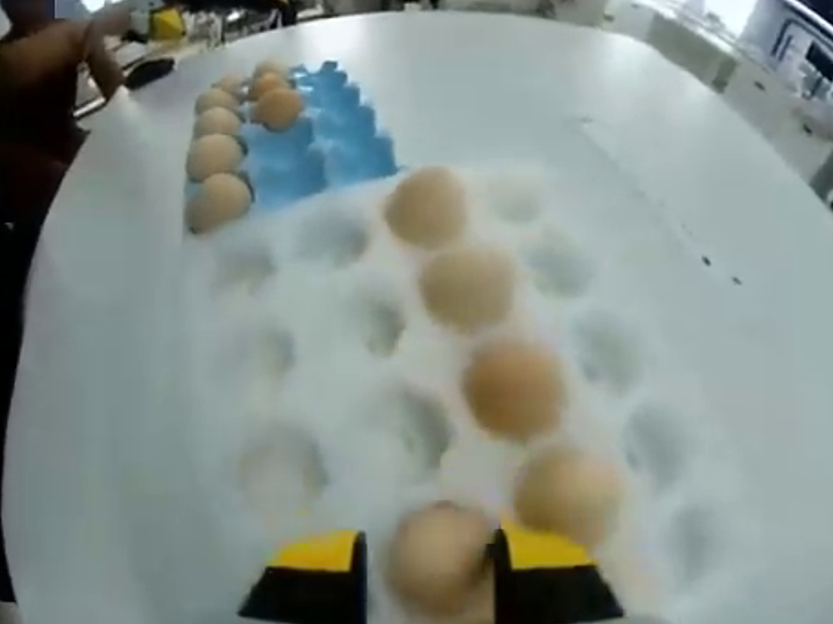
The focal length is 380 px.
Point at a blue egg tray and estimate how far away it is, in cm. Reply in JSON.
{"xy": [335, 148], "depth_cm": 22.4}
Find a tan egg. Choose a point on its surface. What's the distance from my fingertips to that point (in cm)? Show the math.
Where the fingertips would meet: at (462, 507), depth ≈ 12.8 cm
Tan egg: at (512, 384), depth ≈ 14.6 cm
Forward = object depth - fingertip depth = 14.6 - 12.8 = 1.8 cm
Right of the fingertips ≈ 2.0 cm
Down from the fingertips ≈ -4.3 cm
Total distance = √(forward² + right² + down²) = √(1.8² + 2.0² + (-4.3)²) = 5.1 cm
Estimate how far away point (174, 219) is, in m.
0.22
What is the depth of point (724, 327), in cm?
22.5
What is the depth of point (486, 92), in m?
0.34
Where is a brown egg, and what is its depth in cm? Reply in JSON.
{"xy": [565, 493], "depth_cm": 12.9}
